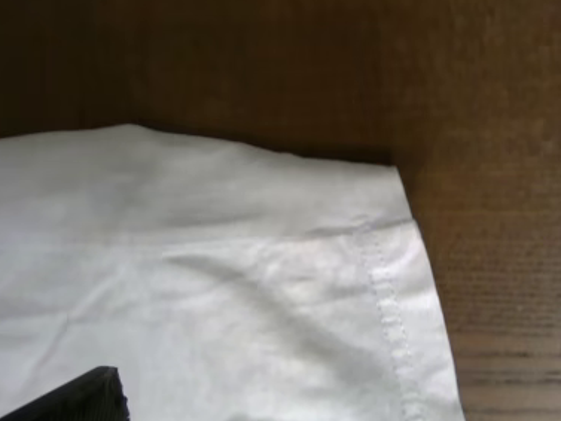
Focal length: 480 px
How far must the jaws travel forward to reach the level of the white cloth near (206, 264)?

7.9 cm

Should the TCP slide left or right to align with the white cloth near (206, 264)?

Left

